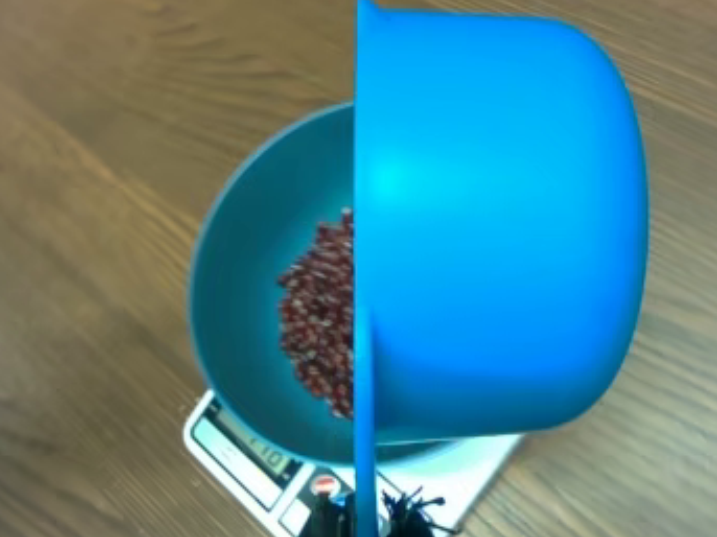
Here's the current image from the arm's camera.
Out of the spot at (270, 19) and the spot at (272, 189), which one is the farther away?
(A) the spot at (270, 19) (B) the spot at (272, 189)
(A)
Find the difference in distance from the camera, the spot at (688, 30) versus the spot at (247, 329).
(A) 8.3 centimeters (B) 5.5 centimeters
(B)
Is the spot at (571, 498) less than 20 centimeters away from where the picture was taken?
(A) No (B) Yes
(A)
